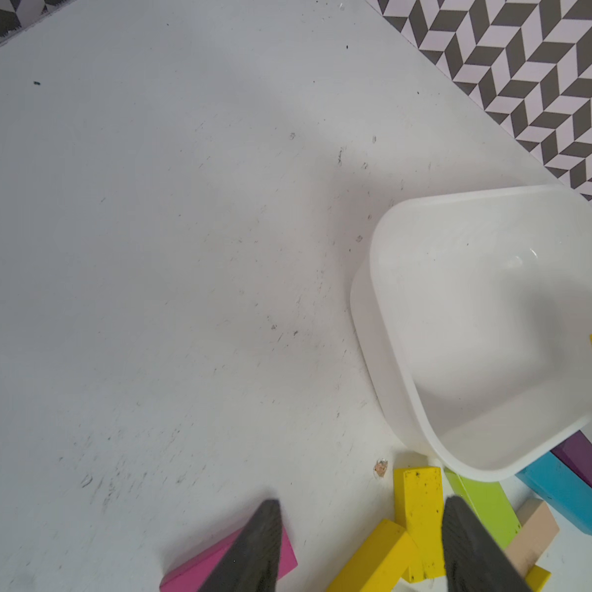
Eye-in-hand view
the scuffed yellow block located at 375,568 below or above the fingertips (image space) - below
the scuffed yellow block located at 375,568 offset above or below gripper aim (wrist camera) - down: 12.6 centimeters
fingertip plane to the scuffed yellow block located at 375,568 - 5.0 centimeters
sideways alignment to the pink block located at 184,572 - left: 8.0 centimeters
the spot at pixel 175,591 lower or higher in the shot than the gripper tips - lower
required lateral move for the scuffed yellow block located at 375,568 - right
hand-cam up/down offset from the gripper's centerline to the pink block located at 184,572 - down: 9.5 centimeters
